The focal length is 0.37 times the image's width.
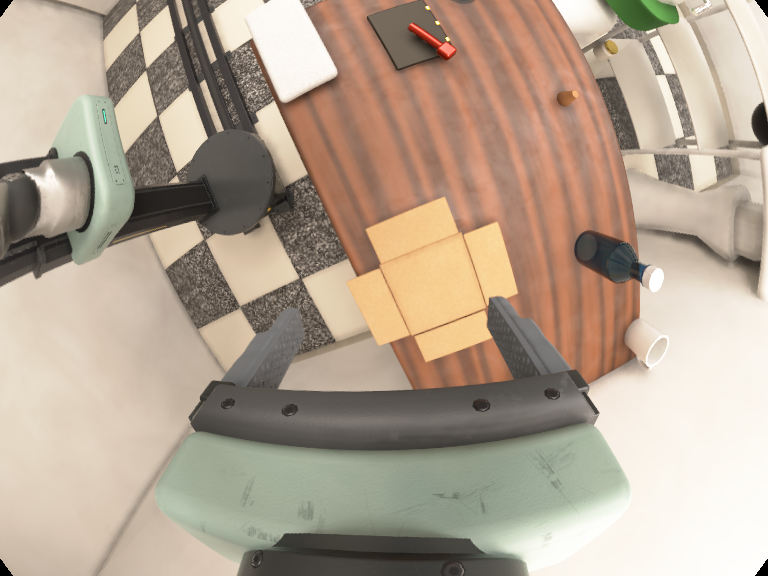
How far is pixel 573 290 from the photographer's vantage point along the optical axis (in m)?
0.44

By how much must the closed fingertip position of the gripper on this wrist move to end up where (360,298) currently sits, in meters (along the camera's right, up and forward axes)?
(-0.044, 0.000, 0.300)

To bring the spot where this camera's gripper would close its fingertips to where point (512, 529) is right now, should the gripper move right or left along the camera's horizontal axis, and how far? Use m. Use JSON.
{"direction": "right", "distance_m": 0.017}

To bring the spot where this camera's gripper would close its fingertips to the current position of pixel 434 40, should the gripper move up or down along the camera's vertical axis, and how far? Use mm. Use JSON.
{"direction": "up", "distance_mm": 373}

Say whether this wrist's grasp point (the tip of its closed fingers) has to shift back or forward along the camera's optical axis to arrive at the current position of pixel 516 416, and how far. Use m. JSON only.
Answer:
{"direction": "back", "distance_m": 0.104}

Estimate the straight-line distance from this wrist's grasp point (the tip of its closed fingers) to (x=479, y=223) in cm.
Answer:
31.5

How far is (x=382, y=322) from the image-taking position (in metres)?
0.48

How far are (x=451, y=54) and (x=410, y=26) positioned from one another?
7.6 centimetres

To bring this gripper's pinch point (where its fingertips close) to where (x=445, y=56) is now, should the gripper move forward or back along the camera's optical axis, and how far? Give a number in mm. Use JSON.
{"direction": "forward", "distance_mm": 139}

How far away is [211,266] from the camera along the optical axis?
1276 millimetres

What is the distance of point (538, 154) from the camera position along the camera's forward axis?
369mm

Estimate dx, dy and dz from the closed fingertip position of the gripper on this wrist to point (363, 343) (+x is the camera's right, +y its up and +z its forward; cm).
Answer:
(-9.7, -23.0, 107.9)

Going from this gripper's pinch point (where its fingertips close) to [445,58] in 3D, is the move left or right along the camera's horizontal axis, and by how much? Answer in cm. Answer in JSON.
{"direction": "right", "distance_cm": 8.3}

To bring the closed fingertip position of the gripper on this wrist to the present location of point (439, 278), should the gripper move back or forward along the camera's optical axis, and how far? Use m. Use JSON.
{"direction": "forward", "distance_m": 0.283}

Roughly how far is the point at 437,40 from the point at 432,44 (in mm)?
10

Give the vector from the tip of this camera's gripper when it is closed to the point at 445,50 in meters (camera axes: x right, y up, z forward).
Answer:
(0.082, 0.355, 0.133)

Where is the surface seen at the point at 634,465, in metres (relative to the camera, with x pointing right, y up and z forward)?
(0.453, -0.321, 0.293)

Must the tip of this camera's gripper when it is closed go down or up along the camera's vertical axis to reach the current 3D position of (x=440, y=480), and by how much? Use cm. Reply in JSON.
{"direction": "down", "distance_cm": 2.0}

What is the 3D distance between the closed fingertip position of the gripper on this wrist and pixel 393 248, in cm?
27.9
